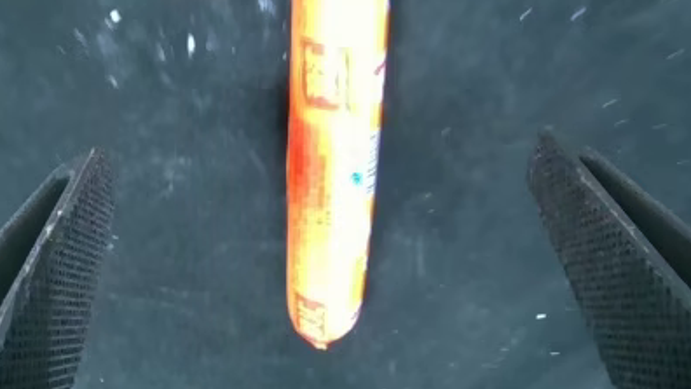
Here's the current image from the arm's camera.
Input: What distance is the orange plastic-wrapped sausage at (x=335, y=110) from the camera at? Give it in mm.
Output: 172 millimetres
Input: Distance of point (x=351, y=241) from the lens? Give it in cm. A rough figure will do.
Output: 19 centimetres
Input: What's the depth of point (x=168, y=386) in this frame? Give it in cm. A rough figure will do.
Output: 24 centimetres
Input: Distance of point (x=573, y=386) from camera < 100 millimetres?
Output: no
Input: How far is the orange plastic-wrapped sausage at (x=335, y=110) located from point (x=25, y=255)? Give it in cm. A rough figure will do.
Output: 10 centimetres
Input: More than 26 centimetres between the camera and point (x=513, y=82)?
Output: no
